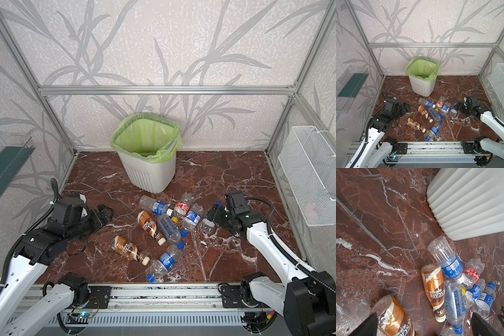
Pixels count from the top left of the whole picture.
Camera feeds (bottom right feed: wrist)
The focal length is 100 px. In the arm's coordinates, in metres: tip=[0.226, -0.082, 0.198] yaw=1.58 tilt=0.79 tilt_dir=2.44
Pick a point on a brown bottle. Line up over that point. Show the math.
Brown bottle: at (396, 322)
Going straight down, the gripper lands at: (379, 290)
Gap right in the picture ≈ 0.022 m
Gap up in the picture ≈ -0.052 m
Picture right, in the arm's axes = (cos(yaw), sin(yaw)) = (cos(1.58), sin(1.58)) = (-0.009, 1.000)
Picture up, in the arm's axes = (-sin(yaw), cos(yaw)) = (-1.000, -0.009)
Move = gap right · picture right + gap up · picture up = 0.022 · (-0.009, 1.000) + (-0.052) · (-1.000, -0.009) = (0.052, 0.022) m
Goal = tip + move = (0.226, -0.082) + (0.052, 0.022) = (0.278, -0.060) m
Distance to move = √(0.052² + 0.022²) = 0.056 m
Lined up already (within 0.02 m)? 0.056 ≥ 0.02, so no
